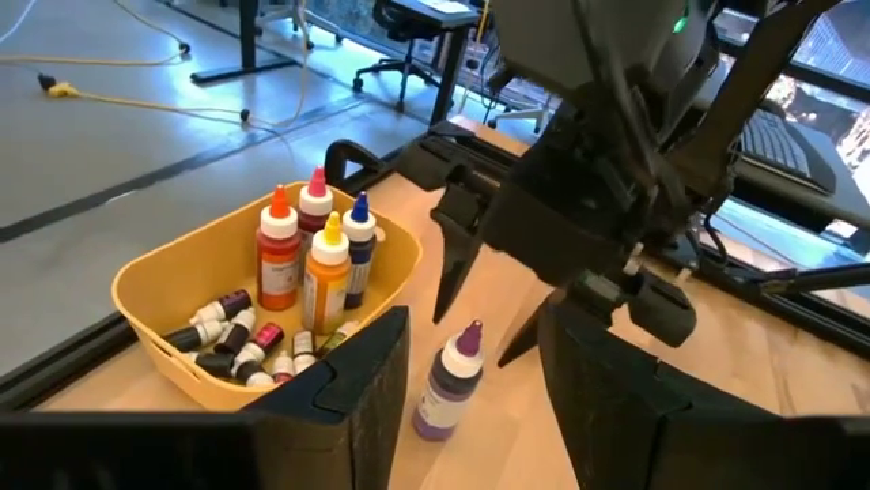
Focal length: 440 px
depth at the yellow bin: 14 inches.
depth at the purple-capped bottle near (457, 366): 11 inches.
